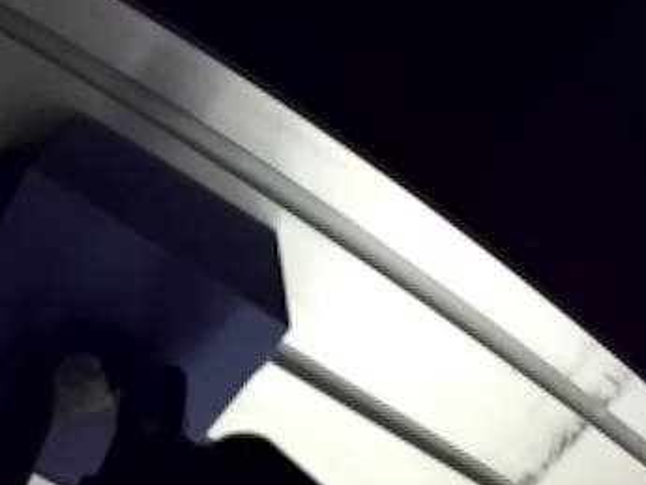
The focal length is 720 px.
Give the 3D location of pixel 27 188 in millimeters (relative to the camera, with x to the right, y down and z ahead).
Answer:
(-68, -13, 156)

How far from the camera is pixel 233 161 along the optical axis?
0.23m

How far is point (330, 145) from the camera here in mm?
232

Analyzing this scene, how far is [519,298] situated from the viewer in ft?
0.85

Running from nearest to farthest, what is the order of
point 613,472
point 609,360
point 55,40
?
point 55,40, point 609,360, point 613,472

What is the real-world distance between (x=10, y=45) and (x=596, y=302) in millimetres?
230

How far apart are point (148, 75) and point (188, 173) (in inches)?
1.36

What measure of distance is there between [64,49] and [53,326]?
0.10 meters

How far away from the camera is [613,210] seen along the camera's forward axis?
0.26 metres

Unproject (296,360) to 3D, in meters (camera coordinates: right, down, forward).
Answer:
(-0.010, 0.044, 0.266)

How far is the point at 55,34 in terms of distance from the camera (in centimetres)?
21.5

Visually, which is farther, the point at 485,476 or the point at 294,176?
the point at 485,476

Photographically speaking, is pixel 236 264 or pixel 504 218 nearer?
pixel 236 264

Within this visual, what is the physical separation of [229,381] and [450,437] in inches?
5.15

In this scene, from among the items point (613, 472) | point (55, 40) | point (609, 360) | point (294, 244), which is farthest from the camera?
point (613, 472)

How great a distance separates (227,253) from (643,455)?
23.1 centimetres

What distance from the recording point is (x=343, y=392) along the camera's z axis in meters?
0.27

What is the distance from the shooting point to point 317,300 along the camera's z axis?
0.823ft

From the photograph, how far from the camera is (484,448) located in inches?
11.08

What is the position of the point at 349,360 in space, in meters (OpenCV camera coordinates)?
(0.010, 0.043, 0.260)

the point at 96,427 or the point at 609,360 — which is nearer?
the point at 96,427

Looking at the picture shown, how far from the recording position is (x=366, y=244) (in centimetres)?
25.2

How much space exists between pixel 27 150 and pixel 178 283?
0.294 ft
